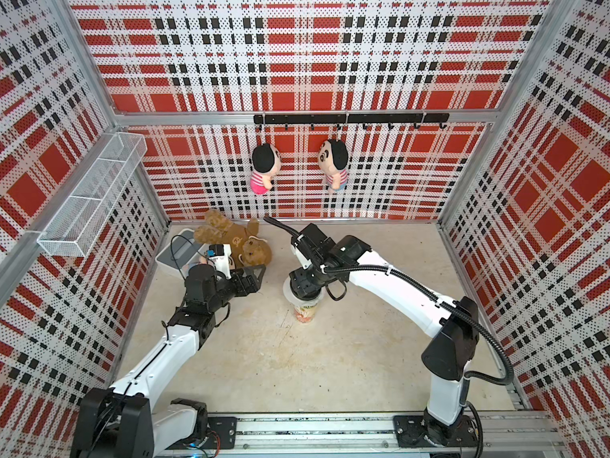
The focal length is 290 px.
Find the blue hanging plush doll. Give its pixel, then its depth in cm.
(333, 154), 93.3 cm
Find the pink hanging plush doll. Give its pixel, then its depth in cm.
(267, 161), 93.9 cm
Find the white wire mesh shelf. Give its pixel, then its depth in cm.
(120, 155), 90.0 cm
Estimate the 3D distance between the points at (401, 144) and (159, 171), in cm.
87.7
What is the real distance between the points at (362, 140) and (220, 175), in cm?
53.3
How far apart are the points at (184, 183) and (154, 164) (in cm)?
12.3
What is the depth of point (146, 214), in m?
1.15
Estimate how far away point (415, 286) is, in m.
0.50
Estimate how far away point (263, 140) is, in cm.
100.5
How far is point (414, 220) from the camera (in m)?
1.28
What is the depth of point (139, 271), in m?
1.09
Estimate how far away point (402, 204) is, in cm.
123.3
